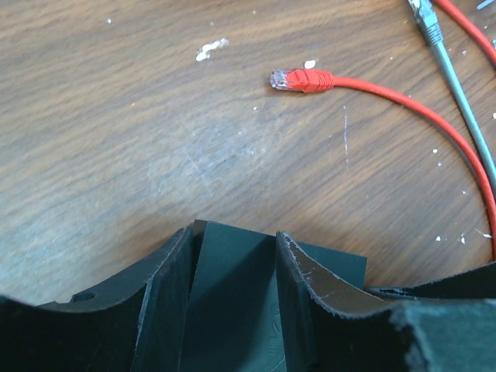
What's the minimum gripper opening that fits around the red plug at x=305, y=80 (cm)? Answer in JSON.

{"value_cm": 1.4}

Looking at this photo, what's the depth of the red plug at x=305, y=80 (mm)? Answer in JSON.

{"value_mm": 192}

